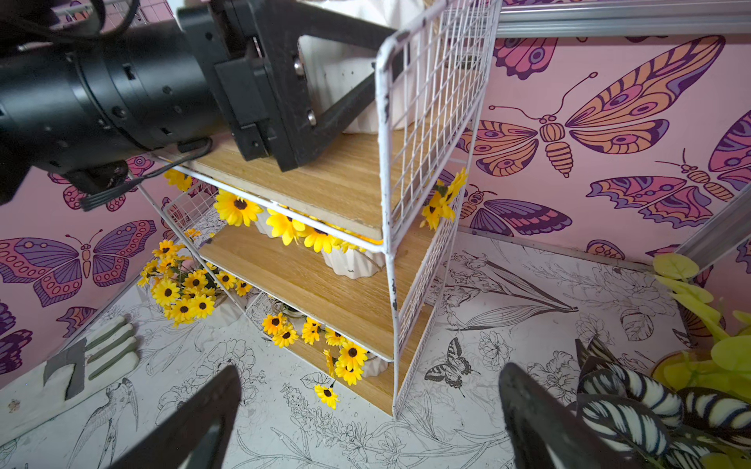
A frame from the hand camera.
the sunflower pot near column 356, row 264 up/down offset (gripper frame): down 6 centimeters
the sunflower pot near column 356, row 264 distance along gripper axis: 17 centimeters
